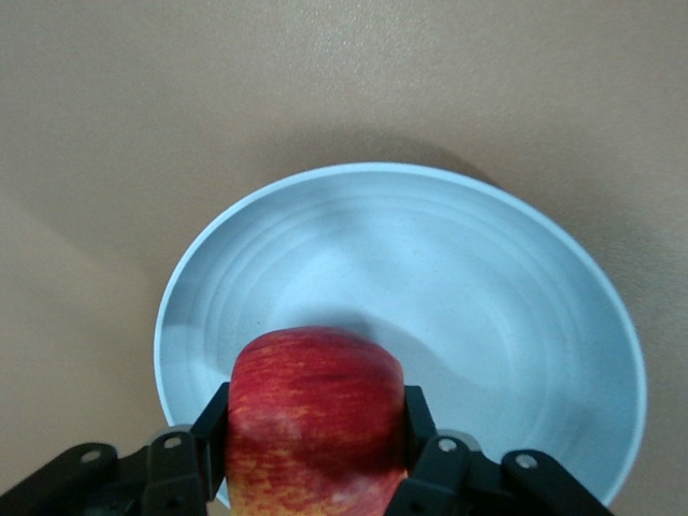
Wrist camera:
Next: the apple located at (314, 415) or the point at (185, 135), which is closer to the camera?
apple located at (314, 415)
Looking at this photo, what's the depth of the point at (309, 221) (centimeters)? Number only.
17.0
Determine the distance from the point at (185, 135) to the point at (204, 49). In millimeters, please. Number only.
37
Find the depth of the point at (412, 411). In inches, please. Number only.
5.3
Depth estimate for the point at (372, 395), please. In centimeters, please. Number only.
12.9
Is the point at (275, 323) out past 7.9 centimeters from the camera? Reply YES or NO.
YES
